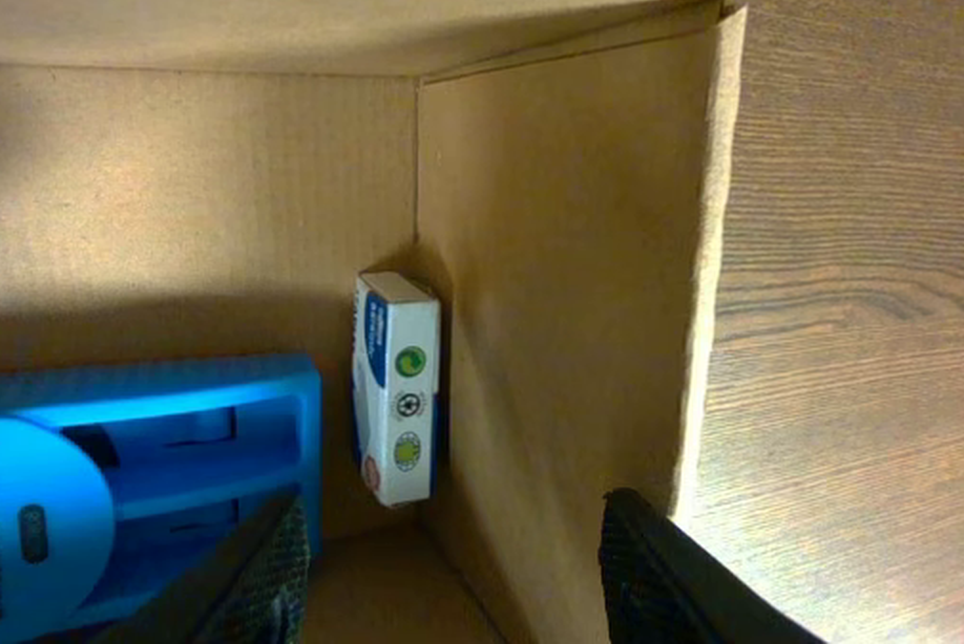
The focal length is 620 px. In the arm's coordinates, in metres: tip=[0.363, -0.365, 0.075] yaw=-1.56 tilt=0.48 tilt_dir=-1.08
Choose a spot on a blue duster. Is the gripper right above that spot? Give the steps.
Blue duster: at (21, 511)
Going straight down, the gripper lands at: (340, 373)
Offset right in the picture ≈ -0.067 m
Offset up in the picture ≈ -0.013 m
Picture right, in the arm's axes = (cos(yaw), sin(yaw)) = (cos(-1.56), sin(-1.56)) = (0.011, -1.000)
Picture up, in the arm's axes = (-sin(yaw), cos(yaw)) = (1.000, 0.011)
Move = offset right × picture right + offset up × picture up = -0.067 × (0.011, -1.000) + (-0.013) × (1.000, 0.011) = (-0.014, 0.067) m
Goal = tip + move = (0.363, -0.365) + (-0.014, 0.067) = (0.349, -0.298) m
Distance to move = √((-0.014)² + 0.067²) = 0.068 m
Lined up (within 0.02 m)? 0.068 ≥ 0.02, so no
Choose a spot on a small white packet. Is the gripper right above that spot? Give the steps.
Small white packet: at (398, 386)
Going straight down, the gripper lands at: (340, 373)
Offset right in the picture ≈ 0.008 m
Offset up in the picture ≈ 0.002 m
Picture right, in the arm's axes = (cos(yaw), sin(yaw)) = (cos(-1.56), sin(-1.56)) = (0.011, -1.000)
Picture up, in the arm's axes = (-sin(yaw), cos(yaw)) = (1.000, 0.011)
Move = offset right × picture right + offset up × picture up = 0.008 × (0.011, -1.000) + 0.002 × (1.000, 0.011) = (0.002, -0.008) m
Goal = tip + move = (0.363, -0.365) + (0.002, -0.008) = (0.365, -0.373) m
Distance to move = √(0.002² + (-0.008)²) = 0.008 m
Lined up (within 0.02 m)? 0.008 < 0.02, so yes
